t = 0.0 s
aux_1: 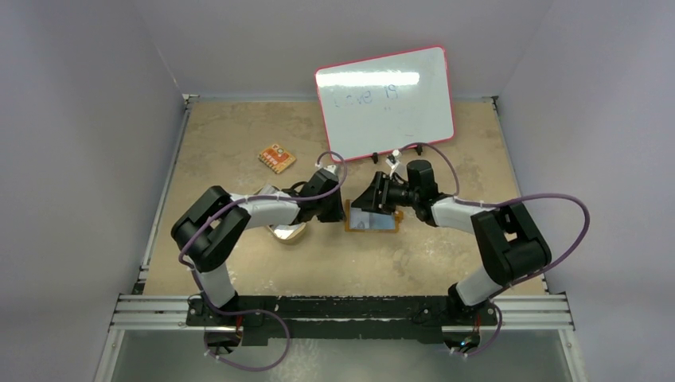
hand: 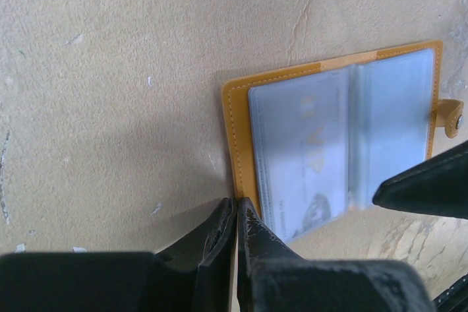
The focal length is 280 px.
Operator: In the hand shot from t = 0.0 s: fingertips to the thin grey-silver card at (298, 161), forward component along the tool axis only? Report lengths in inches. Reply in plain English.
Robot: The remaining forward travel before the fingers are even with the thin grey-silver card at (298, 161) is 0.8 inches.
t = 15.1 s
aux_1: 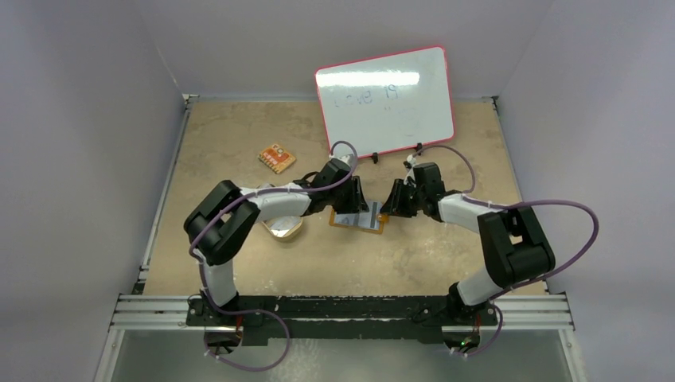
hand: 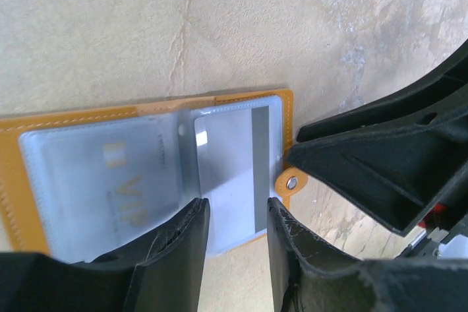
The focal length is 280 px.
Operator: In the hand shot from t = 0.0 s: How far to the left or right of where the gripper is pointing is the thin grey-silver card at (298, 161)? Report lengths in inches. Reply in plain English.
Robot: Laterally, the thin grey-silver card at (298, 161) lies away from the gripper tips by 1.3 inches right.
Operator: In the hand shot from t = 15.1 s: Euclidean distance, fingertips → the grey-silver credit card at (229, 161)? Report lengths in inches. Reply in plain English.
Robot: The gap from the gripper tips to the grey-silver credit card at (229, 161) is around 1.1 inches.
